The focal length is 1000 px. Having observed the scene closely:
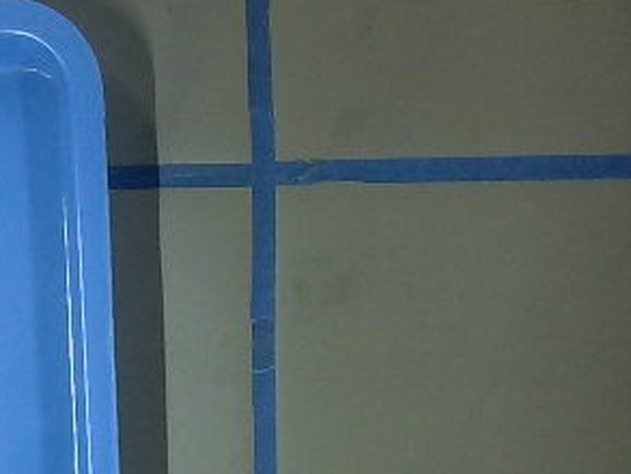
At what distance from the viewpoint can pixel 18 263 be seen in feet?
1.413

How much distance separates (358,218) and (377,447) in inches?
3.94

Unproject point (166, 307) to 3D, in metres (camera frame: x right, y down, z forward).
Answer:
(-0.065, 0.030, 0.432)

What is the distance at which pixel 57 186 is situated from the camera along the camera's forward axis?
16.81 inches

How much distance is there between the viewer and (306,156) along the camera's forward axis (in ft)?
1.398

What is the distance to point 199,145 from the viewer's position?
1.398 ft

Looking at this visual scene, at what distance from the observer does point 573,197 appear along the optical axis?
1.396 feet

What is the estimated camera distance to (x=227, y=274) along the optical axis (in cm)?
43.1

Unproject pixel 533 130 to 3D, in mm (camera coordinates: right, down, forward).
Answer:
(88, -43, 424)

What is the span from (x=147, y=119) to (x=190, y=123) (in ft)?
0.060

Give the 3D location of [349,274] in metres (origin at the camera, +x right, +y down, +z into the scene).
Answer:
(0.015, 0.016, 0.430)

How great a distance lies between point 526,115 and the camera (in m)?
0.423

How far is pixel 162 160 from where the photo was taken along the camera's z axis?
42.7cm

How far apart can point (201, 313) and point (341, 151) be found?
0.091 meters

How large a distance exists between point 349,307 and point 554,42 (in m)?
0.134

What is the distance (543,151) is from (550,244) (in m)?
0.038

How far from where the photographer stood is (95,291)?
403 mm

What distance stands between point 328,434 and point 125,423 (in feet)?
0.296
